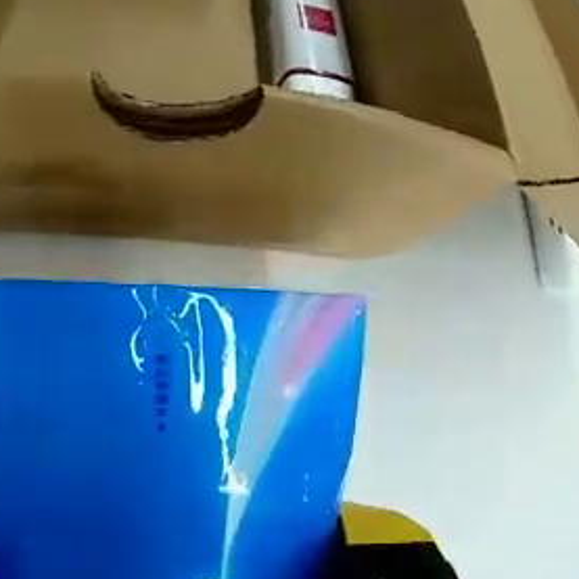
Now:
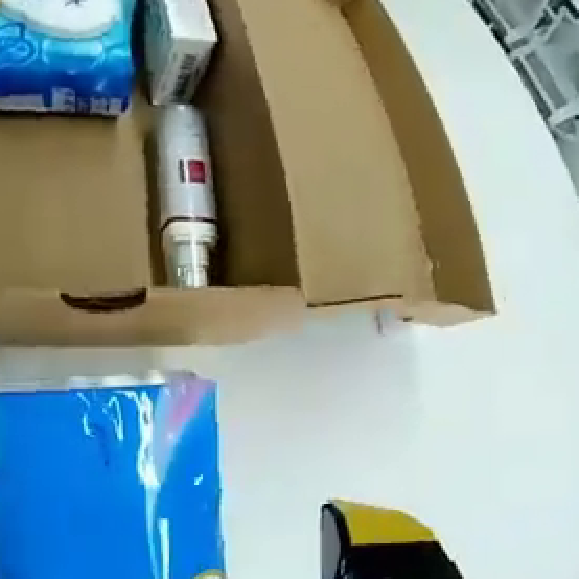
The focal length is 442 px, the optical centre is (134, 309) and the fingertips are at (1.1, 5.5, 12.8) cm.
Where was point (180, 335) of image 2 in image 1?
[303, 228]
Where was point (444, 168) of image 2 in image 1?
out of view
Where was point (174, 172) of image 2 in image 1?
[291, 18]
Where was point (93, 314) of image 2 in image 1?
[158, 149]
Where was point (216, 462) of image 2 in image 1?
[351, 434]
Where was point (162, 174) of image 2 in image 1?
[276, 27]
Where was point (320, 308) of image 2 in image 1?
[538, 192]
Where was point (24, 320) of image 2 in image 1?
[45, 172]
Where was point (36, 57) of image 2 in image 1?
out of view
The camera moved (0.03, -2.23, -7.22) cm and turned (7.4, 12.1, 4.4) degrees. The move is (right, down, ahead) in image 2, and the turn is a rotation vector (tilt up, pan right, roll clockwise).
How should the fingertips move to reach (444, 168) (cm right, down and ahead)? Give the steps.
In image 1: out of view, so can't triangulate
Depth by eye: about 23.1 cm
Right of the camera: about 20.7 cm
Down from the camera: about -9.5 cm
Offset = (right, down, depth) - fingertips = (20.7, -9.5, 23.1) - (1.1, 5.5, 12.8) = (19.6, -15.0, 10.3) cm
Between the fingers? no
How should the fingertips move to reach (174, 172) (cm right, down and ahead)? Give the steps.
In image 1: (291, 18)
Lens distortion: too large to triangulate
Depth by eye: about 23.1 cm
Right of the camera: about 2.2 cm
Down from the camera: about -7.5 cm
Offset = (right, down, depth) - fingertips = (2.2, -7.5, 23.1) - (1.1, 5.5, 12.8) = (1.1, -13.0, 10.3) cm
Between the fingers? no
